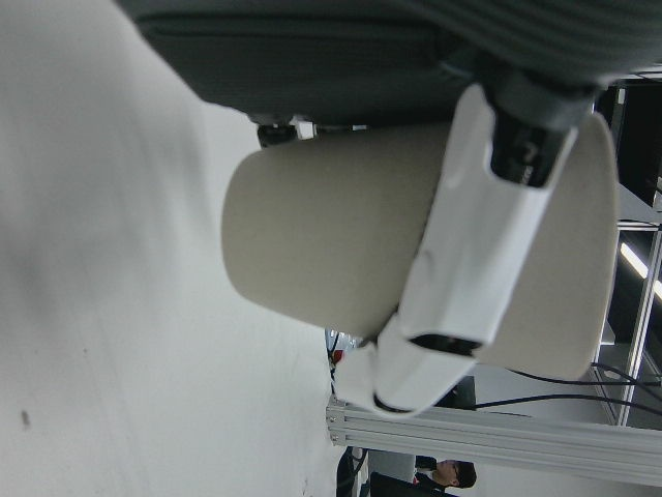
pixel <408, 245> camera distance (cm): 10.5
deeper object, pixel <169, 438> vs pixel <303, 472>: pixel <303, 472>
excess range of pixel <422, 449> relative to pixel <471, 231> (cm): 55.9
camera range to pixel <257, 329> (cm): 41.2
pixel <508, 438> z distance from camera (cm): 60.5
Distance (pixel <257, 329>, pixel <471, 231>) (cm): 35.4
